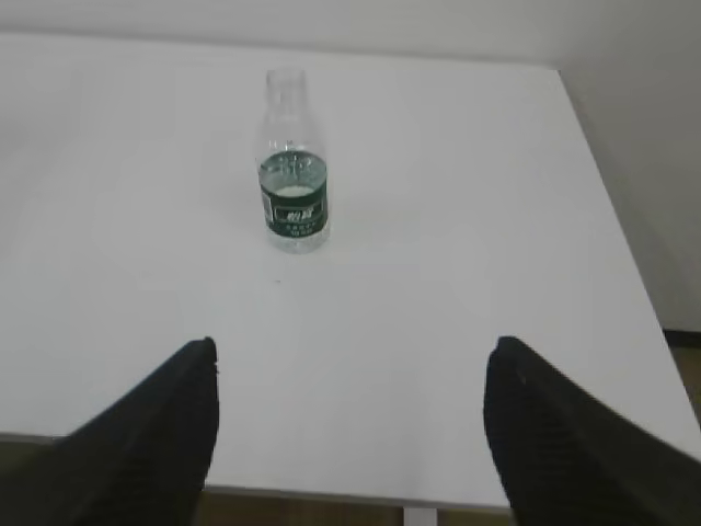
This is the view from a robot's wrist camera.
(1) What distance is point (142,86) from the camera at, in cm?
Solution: 67.1
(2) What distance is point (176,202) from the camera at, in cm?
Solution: 53.8
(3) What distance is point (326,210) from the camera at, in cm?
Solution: 49.3
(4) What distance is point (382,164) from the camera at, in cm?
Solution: 59.4
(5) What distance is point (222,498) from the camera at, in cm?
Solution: 38.7
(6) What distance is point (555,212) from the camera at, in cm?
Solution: 55.5
